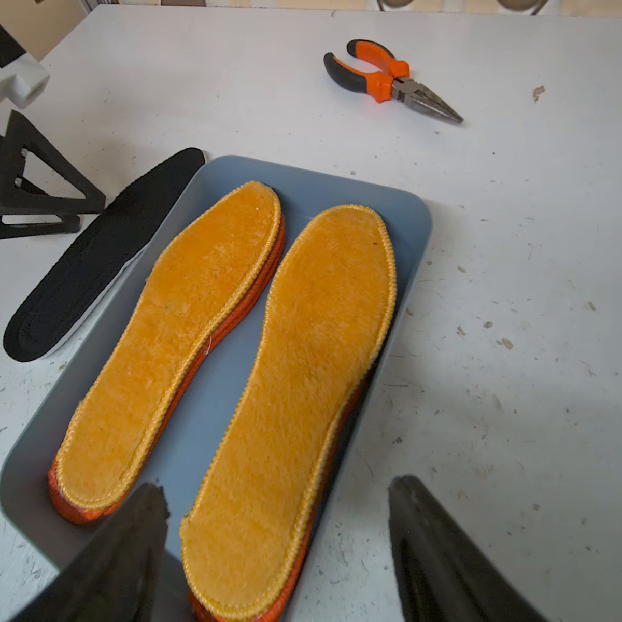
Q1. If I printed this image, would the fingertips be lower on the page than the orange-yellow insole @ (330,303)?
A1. yes

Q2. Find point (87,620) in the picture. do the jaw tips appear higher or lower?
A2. higher

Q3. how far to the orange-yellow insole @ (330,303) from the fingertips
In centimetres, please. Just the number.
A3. 13.9

